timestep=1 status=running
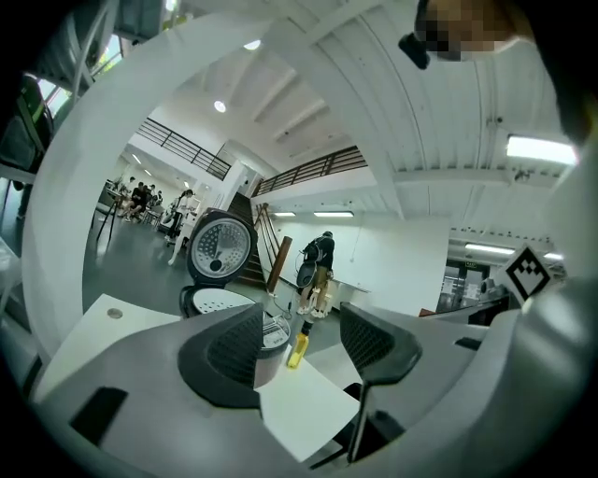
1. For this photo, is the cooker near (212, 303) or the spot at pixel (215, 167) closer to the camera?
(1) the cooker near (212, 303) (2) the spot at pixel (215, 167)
(1) the cooker near (212, 303)
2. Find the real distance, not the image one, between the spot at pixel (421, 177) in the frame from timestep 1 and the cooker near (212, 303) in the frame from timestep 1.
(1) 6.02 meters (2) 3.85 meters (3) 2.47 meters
(3) 2.47 meters
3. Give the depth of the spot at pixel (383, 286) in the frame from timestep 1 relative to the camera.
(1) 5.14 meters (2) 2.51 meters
(2) 2.51 meters
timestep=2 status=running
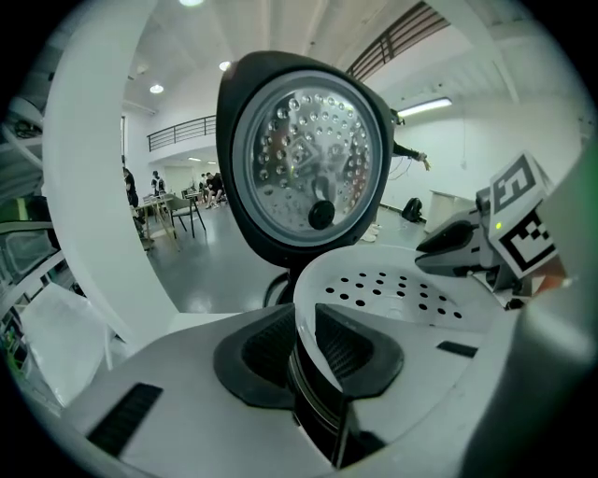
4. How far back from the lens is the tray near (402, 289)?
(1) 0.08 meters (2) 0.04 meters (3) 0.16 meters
(3) 0.16 meters
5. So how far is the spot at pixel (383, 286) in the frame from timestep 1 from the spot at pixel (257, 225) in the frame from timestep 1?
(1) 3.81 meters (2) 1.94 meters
(1) 3.81 meters
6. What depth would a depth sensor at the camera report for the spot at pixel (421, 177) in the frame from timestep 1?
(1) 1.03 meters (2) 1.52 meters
(2) 1.52 meters
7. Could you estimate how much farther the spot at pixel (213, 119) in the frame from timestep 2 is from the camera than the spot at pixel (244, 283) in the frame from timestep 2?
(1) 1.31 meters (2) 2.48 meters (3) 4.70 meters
(2) 2.48 meters
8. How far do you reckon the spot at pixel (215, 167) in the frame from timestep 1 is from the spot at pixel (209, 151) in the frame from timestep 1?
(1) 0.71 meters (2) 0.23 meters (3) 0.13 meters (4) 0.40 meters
(1) 0.71 meters
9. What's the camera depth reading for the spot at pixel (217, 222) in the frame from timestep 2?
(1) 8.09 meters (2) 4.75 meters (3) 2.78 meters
(3) 2.78 meters
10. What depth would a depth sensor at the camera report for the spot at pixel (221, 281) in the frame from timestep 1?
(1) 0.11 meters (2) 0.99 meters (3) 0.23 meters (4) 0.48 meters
(4) 0.48 meters
